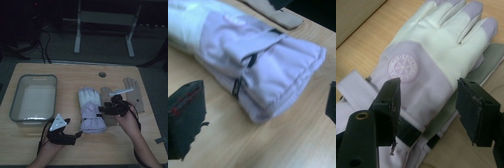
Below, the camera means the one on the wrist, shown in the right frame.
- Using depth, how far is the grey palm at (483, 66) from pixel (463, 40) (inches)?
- roughly 2.1 inches
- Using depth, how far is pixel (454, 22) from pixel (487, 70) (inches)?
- roughly 2.9 inches
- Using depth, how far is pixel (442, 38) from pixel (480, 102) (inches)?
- roughly 4.2 inches
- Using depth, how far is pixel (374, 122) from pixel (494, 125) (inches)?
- roughly 2.2 inches
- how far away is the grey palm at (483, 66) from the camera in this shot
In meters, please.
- roughly 0.200 meters
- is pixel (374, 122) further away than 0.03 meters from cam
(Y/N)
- Y
